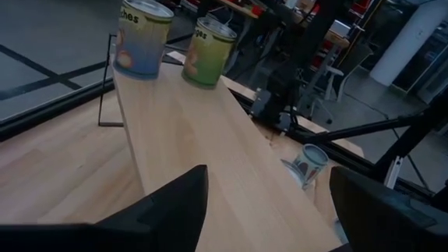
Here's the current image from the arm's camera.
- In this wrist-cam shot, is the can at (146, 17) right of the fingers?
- No
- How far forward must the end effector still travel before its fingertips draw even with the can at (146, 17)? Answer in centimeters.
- 26 centimeters
